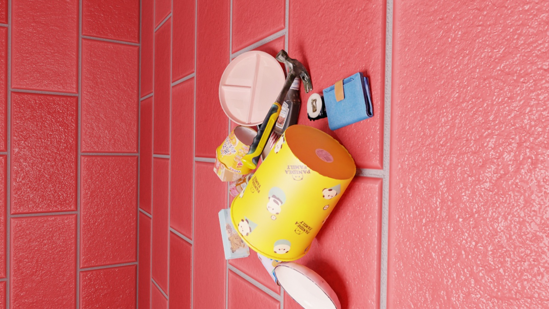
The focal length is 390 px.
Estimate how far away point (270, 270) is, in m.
1.14
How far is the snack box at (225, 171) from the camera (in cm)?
141.4
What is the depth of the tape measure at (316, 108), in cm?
99.8
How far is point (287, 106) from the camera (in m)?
1.08
